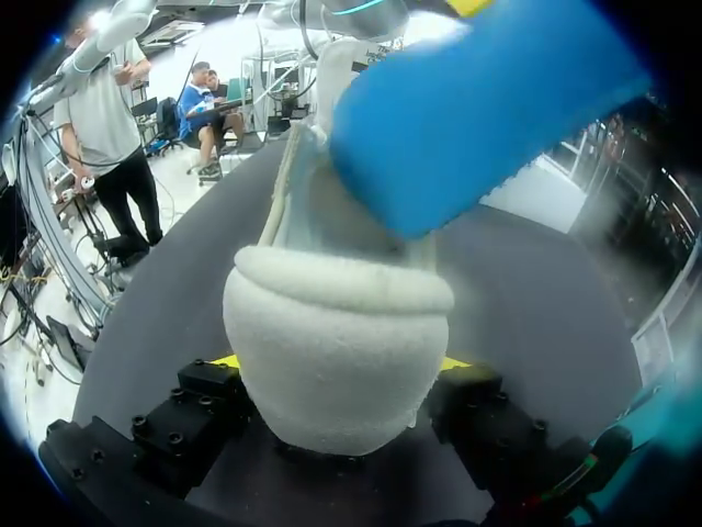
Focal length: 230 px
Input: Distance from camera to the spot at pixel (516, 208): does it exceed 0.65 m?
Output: no
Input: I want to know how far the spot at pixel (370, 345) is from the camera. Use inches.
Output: 2.1
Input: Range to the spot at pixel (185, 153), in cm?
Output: 278.8
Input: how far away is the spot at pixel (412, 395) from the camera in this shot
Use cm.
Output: 6.1
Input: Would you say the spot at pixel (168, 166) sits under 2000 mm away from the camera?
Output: no
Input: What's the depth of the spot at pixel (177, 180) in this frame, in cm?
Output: 204.1
